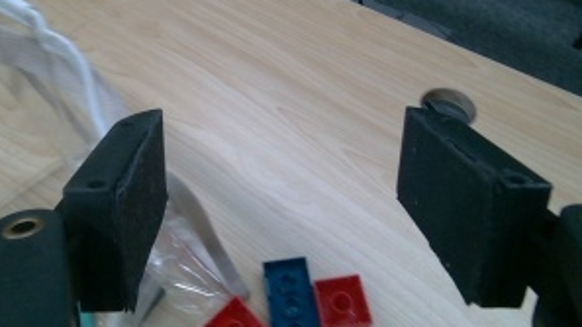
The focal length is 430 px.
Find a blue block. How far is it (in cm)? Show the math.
Position in the image: (294, 314)
Opposite edges: (270, 305), (314, 299)
Apparent size = √((314 − 270)² + (305 − 299)²) = 44 px
Physical size ≈ 3.0 cm
Distance = focal length × physical size ÷ apparent size = 430 × 3.0 ÷ 44 = 29.3 cm
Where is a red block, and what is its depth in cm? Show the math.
Position in the image: (339, 294)
Opposite edges: (318, 310), (366, 301)
Apparent size = √((366 − 318)² + (310 − 301)²) = 49 px
Physical size ≈ 3.2 cm
Distance = focal length × physical size ÷ apparent size = 430 × 3.2 ÷ 49 = 28.1 cm
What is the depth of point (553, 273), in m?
0.063
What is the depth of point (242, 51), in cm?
45.9
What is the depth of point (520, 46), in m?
1.320
